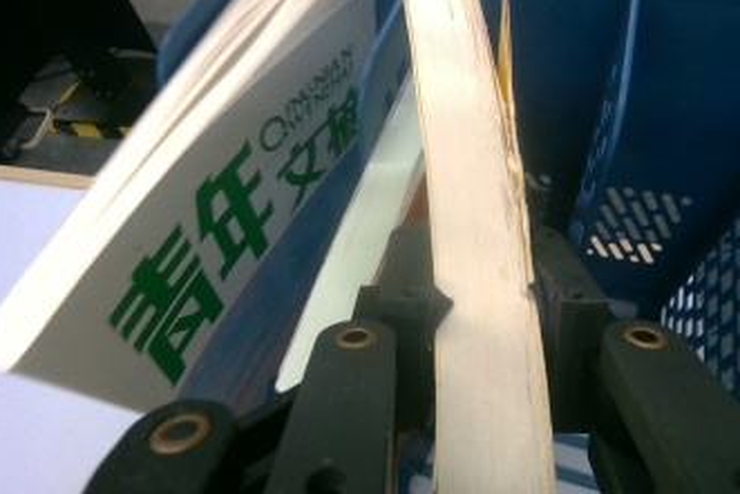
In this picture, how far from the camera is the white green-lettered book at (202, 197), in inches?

It's roughly 7.0 inches from the lens.

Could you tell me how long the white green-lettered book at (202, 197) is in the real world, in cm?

Estimated 18.7 centimeters.

